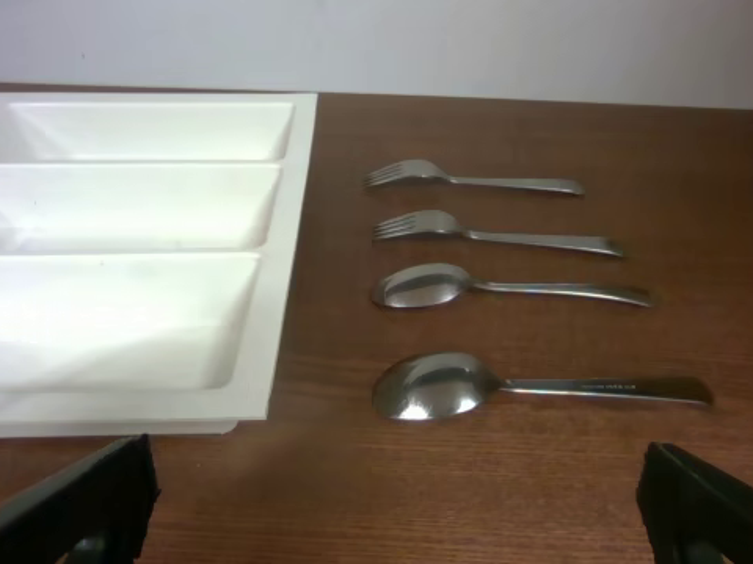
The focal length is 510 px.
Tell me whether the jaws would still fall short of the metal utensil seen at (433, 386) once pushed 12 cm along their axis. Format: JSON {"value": true}
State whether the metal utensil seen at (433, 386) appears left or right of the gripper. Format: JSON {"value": "right"}
